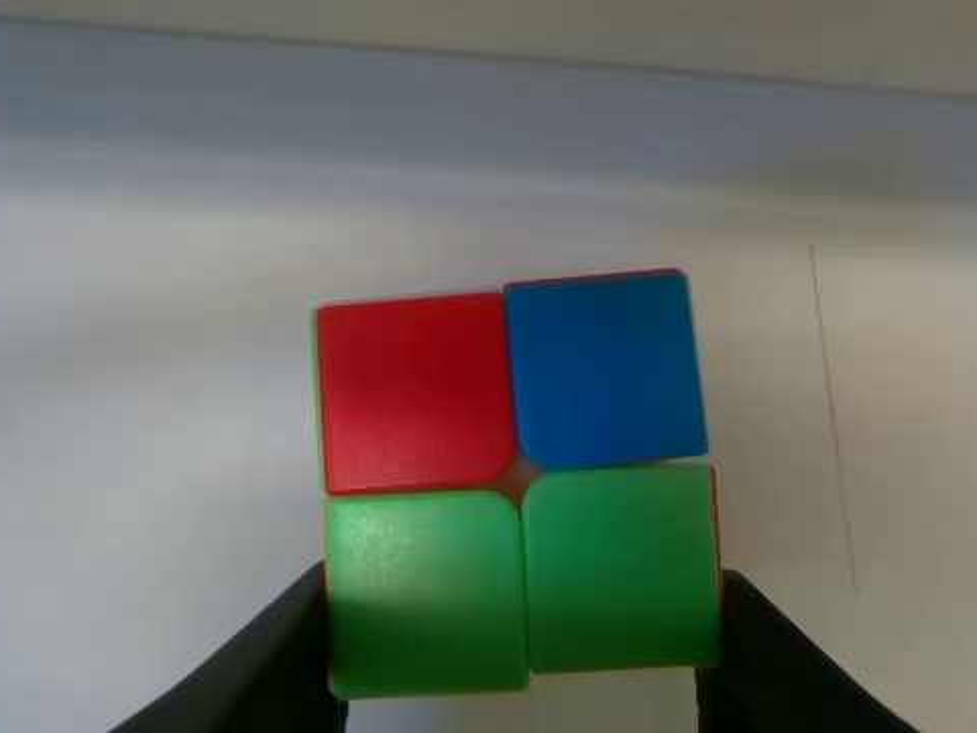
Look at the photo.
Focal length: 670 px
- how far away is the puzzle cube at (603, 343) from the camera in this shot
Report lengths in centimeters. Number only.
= 8.4
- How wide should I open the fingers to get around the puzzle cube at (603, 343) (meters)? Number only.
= 0.023
